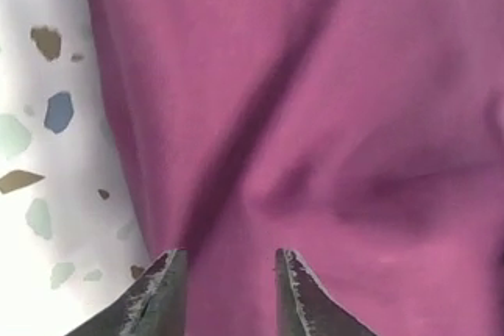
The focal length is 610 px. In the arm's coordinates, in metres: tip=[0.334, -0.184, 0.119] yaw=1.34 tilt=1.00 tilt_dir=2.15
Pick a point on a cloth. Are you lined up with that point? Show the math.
Cloth: at (303, 88)
Spot straight below the gripper: (16, 182)
Offset right in the image ~ 0.080 m
Offset up in the image ~ 0.034 m
Image right, in the arm's axes = (cos(yaw), sin(yaw)) = (cos(1.34), sin(1.34)) = (0.229, 0.973)
Image up, in the arm's axes = (-sin(yaw), cos(yaw)) = (-0.973, 0.229)
Move = offset right * image right + offset up * image up = 0.080 * (0.229, 0.973) + 0.034 * (-0.973, 0.229) = (-0.015, 0.086) m
Target = tip + move = (0.334, -0.184) + (-0.015, 0.086) = (0.319, -0.098) m
Distance to move = sqrt((-0.015)**2 + 0.086**2) = 0.087 m
Lined up (within 0.02 m)? 0.087 >= 0.02, so no
